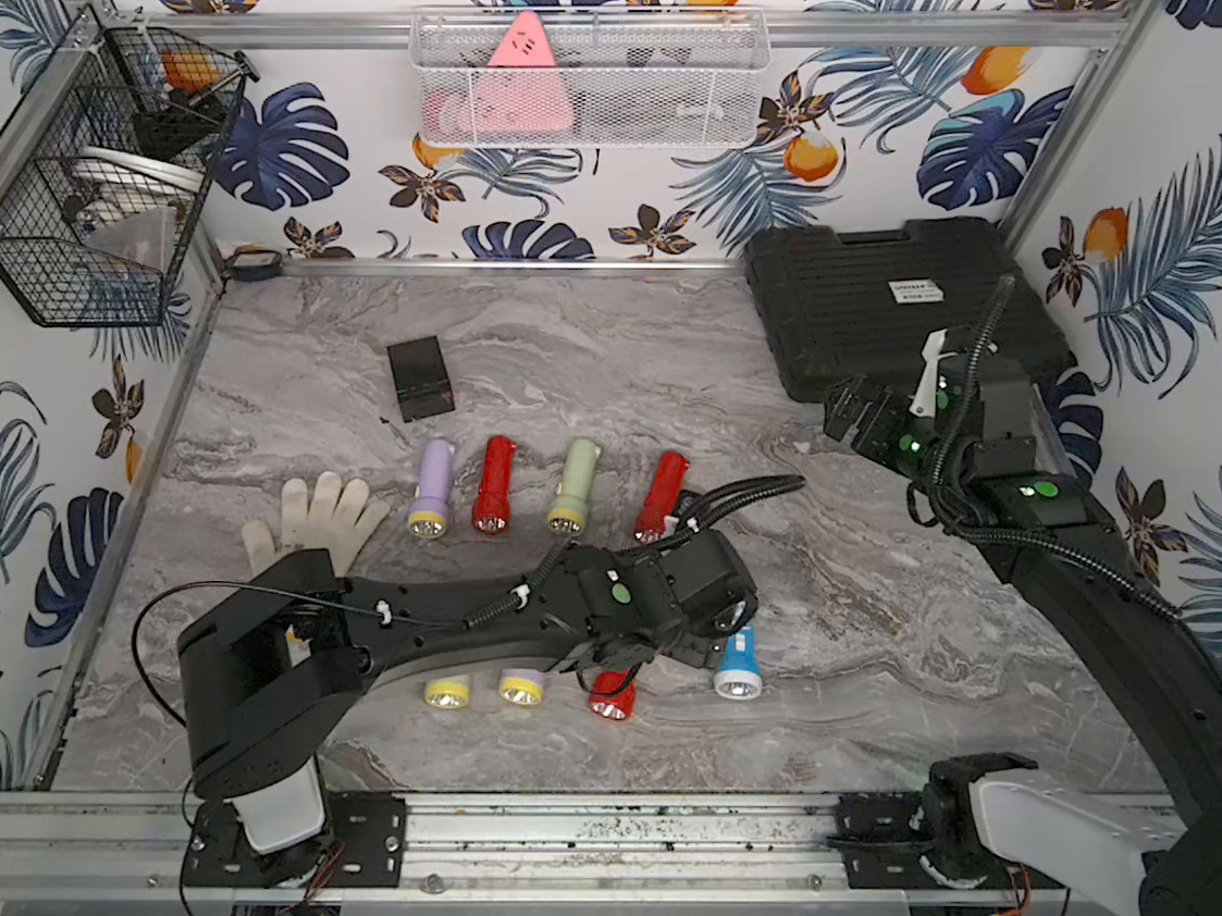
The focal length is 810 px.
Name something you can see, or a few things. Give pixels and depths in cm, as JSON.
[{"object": "aluminium base rail", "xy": [525, 849], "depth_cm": 77.3}, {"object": "small black box", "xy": [418, 368], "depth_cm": 107.4}, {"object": "black tape roll", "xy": [247, 262], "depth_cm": 123.2}]
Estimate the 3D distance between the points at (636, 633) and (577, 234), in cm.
77.5
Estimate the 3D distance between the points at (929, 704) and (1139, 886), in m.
0.377
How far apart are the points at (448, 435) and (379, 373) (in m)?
0.149
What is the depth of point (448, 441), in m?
1.027
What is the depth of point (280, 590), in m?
0.467
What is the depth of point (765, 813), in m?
0.789
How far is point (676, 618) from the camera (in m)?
0.614
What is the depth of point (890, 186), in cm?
117.1
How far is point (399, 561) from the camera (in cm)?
94.5
